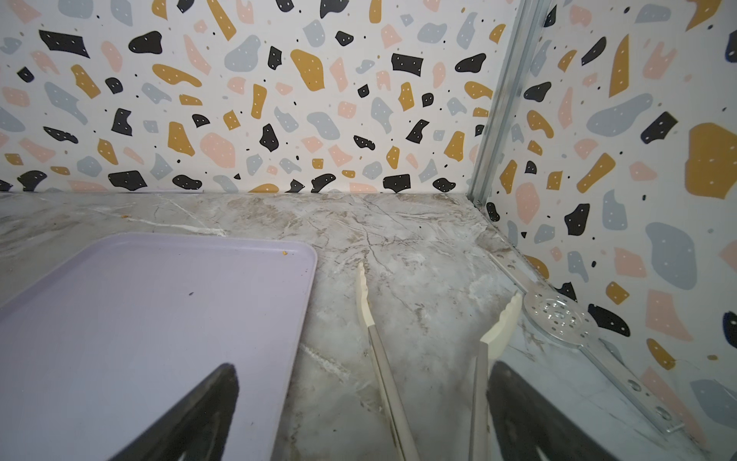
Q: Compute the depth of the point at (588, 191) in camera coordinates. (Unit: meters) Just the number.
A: 0.329
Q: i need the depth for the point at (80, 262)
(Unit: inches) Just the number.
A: 11.5
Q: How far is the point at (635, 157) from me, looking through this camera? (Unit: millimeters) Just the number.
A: 280
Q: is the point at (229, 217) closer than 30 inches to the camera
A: yes
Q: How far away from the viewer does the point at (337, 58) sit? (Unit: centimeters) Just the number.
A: 40.9
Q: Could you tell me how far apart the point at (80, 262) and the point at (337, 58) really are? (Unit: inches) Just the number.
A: 16.4
